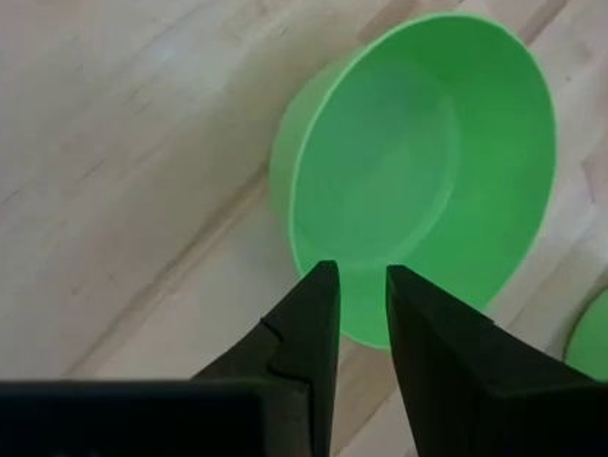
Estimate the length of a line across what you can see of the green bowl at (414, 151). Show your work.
Physical size ≈ 11.1 cm
Edges: (287, 227), (553, 122)
Size in pixels = sqrt((553 - 287)^2 + (227 - 122)^2) = 286 px
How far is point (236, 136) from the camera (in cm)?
17.2
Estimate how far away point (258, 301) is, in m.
0.20
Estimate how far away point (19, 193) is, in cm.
14.4
